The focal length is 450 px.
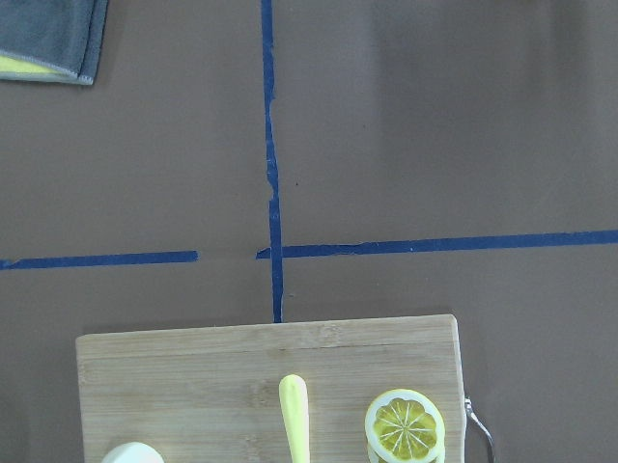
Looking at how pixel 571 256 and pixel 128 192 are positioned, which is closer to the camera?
pixel 571 256

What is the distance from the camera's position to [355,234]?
0.372 m

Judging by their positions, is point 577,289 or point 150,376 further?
point 150,376

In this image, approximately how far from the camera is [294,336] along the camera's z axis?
0.364 metres

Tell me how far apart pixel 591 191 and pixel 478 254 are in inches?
3.75

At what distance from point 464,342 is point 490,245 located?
8.0 centimetres

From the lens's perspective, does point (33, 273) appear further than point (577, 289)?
Yes

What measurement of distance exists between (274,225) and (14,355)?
291 mm

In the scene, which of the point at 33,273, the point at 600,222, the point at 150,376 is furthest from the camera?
the point at 33,273

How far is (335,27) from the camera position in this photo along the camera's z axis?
37.7 cm

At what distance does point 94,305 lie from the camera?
0.418m

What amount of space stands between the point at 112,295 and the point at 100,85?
0.197 metres

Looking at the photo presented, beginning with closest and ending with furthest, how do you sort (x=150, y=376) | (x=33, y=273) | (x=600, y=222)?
(x=600, y=222)
(x=150, y=376)
(x=33, y=273)

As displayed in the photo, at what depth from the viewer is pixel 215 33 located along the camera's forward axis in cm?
39.6

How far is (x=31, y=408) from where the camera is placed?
1.409ft

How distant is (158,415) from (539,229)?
350 mm

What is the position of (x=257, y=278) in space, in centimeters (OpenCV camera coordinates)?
(-4.6, 4.2, 38.8)

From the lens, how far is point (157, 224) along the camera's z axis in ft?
1.332

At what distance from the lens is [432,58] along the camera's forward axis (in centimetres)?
36.2

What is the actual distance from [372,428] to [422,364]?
6.3 cm

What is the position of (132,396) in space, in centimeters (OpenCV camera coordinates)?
(-15.5, 14.6, 39.0)

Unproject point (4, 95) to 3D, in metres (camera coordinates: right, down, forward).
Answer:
(-0.301, -0.132, 0.437)

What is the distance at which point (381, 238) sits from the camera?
1.207 feet
